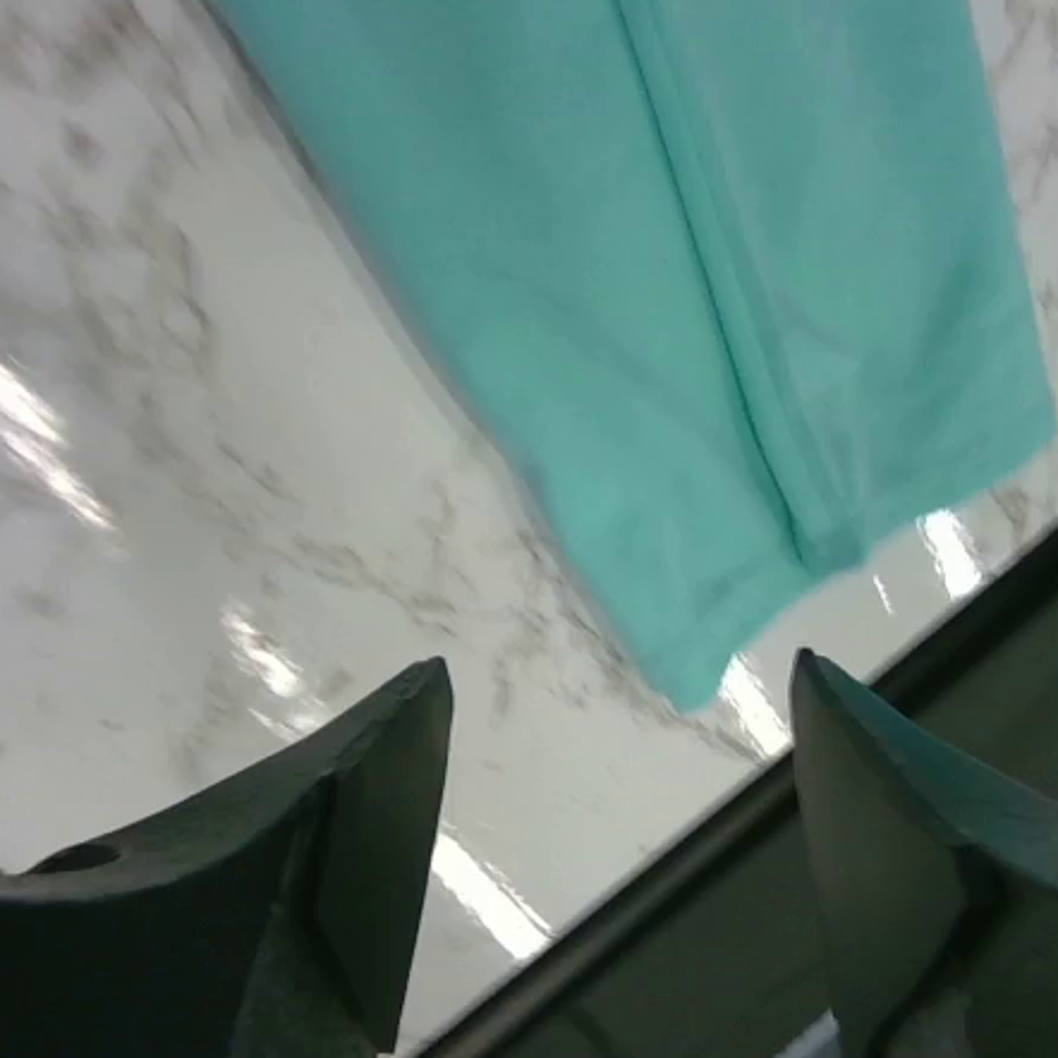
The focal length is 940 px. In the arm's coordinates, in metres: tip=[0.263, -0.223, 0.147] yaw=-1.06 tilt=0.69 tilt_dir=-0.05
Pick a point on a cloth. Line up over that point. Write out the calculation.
Cloth: at (688, 221)
Spot straight below the gripper: (430, 491)
Offset right in the image ≈ 0.081 m
Offset up in the image ≈ 0.074 m
Image right, in the arm's axes = (cos(yaw), sin(yaw)) = (cos(-1.06), sin(-1.06)) = (0.489, -0.872)
Image up, in the arm's axes = (-sin(yaw), cos(yaw)) = (0.872, 0.489)
Move = offset right · image right + offset up · image up = 0.081 · (0.489, -0.872) + 0.074 · (0.872, 0.489) = (0.104, -0.034) m
Goal = tip + move = (0.263, -0.223) + (0.104, -0.034) = (0.367, -0.257) m
Distance to move = √(0.104² + (-0.034)²) = 0.109 m
Lined up before moving (within 0.02 m)? 0.109 ≥ 0.02, so no
